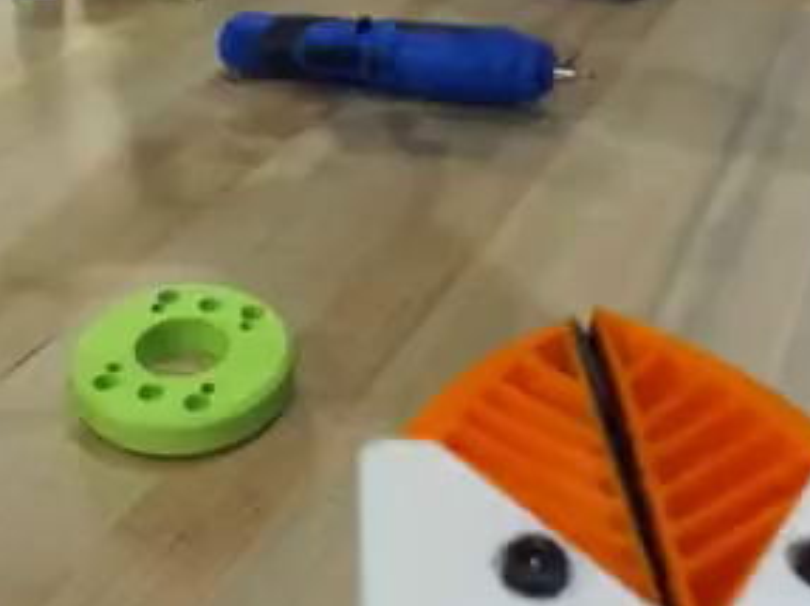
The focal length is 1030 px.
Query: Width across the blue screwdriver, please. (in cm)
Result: 4.2 cm
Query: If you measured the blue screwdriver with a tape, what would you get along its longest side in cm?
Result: 21.4 cm
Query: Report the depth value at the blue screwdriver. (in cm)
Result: 59.9 cm
